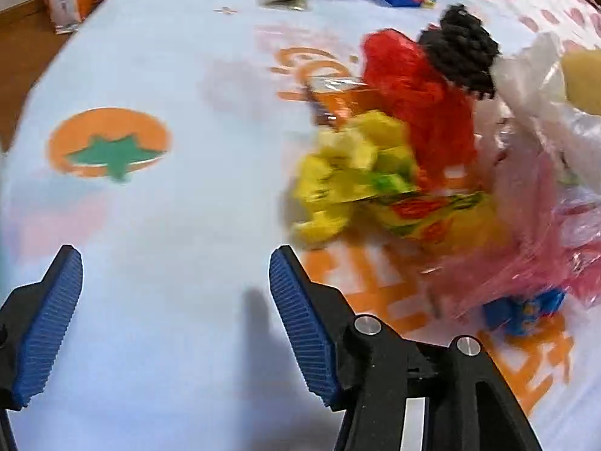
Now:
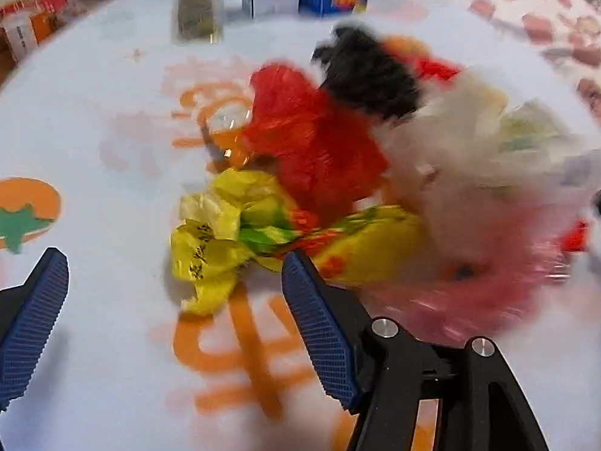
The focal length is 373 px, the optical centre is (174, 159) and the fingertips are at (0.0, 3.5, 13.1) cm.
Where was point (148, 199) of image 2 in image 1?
[258, 141]
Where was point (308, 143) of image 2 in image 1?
[421, 106]
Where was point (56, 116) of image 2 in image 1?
[151, 56]
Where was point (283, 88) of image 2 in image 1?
[401, 51]
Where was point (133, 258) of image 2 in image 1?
[247, 192]
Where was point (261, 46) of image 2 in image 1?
[347, 22]
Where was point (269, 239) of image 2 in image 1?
[393, 186]
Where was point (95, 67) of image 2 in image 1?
[186, 16]
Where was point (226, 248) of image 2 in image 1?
[352, 182]
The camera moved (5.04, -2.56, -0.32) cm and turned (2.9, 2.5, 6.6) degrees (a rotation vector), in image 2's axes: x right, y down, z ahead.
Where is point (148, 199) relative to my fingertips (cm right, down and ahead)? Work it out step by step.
Match in image 1: (258, 141)
Lens distortion: small
With the camera's turn undone = (258, 141) rotated by (-2.9, -2.5, -6.6) degrees = (239, 151)
Disparity in x = 239 - 148 = 91 px
Pixels from centre = 239 - 174 = 65 px
Depth = (focal length * move right - pixels from centre * move ahead) / disparity = (373 * 5.04 - 65 * (-0.32)) / 91 = (1879.92 - (-20.8)) / 91 = 1900.72 / 91 = 20.9 cm
Right of the camera = (x - centre x) * depth / focal length = (148 - 174) * 20.9 / 373 = -1.5 cm
Down from the camera = (y - centre y) * depth / focal length = (199 - 159) * 20.9 / 373 = 2.2 cm
Offset = (right, down, depth) - fingertips = (-1.5, 2.2, 20.9) - (0.0, 3.5, 13.1) = (-1.5, -1.3, 7.8) cm
If I closed now, would that point be between the fingertips? no
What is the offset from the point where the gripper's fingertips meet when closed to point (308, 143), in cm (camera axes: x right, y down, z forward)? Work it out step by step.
Match in image 1: (421, 106)
Lens distortion: too large to triangulate
Depth by eye ≈ 16.0 cm
Right of the camera ≈ 6.0 cm
Down from the camera ≈ -0.7 cm
Offset = (right, down, depth) - fingertips = (6.0, -0.7, 16.0) - (0.0, 3.5, 13.1) = (6.0, -4.2, 2.9) cm
If I closed now, would that point be between the fingertips? no
